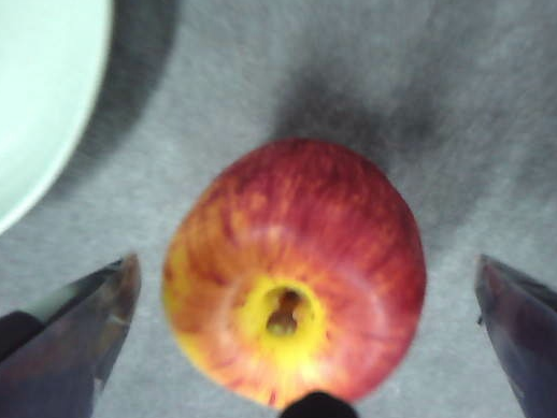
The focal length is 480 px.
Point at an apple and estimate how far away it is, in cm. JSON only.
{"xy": [296, 272], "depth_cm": 11.2}
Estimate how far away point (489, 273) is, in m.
0.125
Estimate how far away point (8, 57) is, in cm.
17.9
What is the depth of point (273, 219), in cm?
11.1
